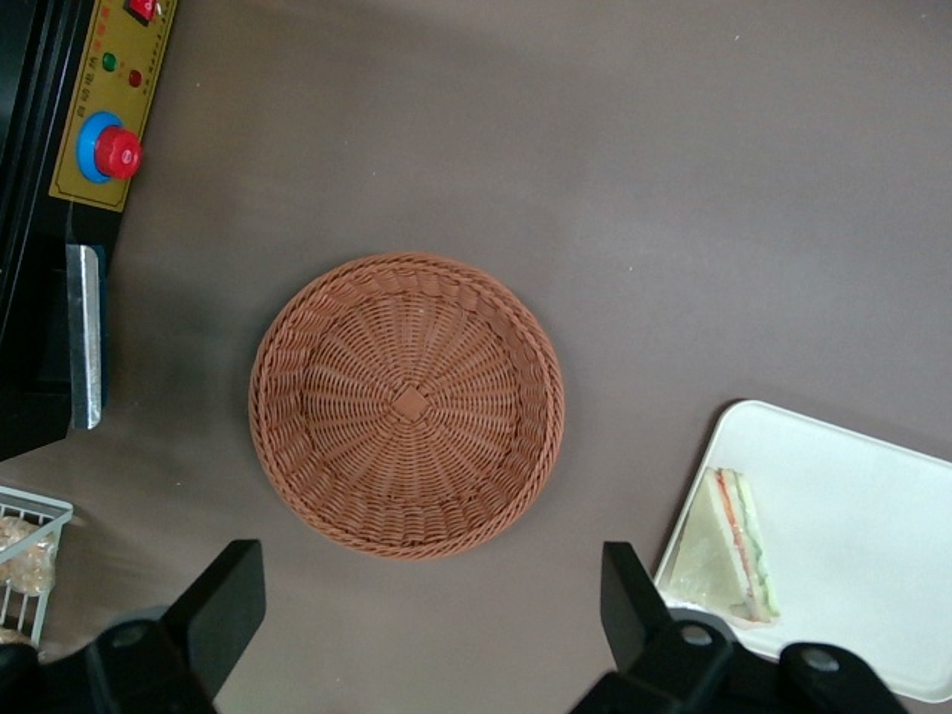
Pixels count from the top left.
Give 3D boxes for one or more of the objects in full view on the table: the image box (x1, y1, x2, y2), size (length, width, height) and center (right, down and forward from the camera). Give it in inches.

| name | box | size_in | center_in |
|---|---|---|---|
| round brown wicker basket | [250, 253, 564, 559] | [11.2, 11.1, 2.3] | [-2.5, 1.8, 22.2] |

